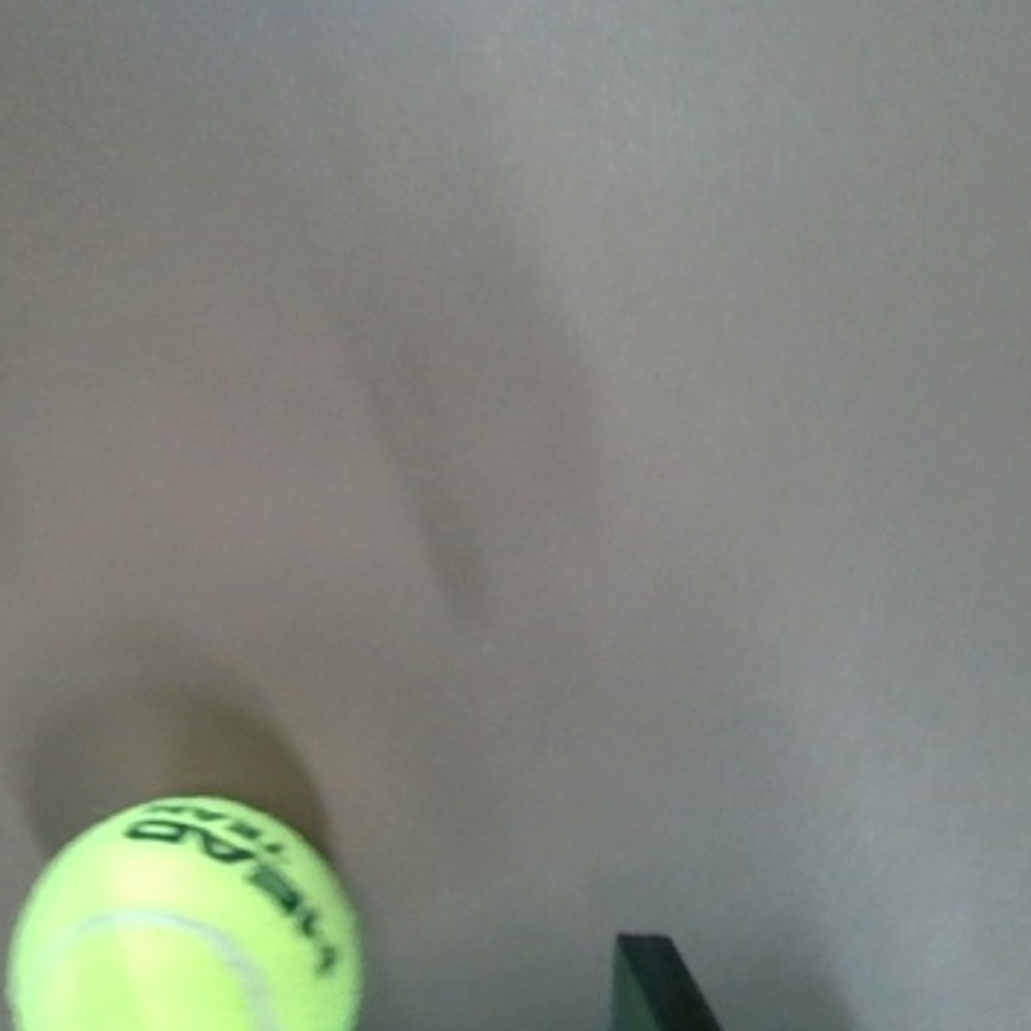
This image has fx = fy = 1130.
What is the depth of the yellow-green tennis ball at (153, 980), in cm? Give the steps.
True size ≈ 6.2 cm
Endpoints: (10, 980), (359, 980)
Size in the image = 359 − 10 = 349 px
Distance = focal length × true size / size in the image = 1130 × 6.2 / 349 = 20.1 cm
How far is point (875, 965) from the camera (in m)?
0.231
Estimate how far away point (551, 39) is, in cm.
20.1
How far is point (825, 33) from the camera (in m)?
0.193
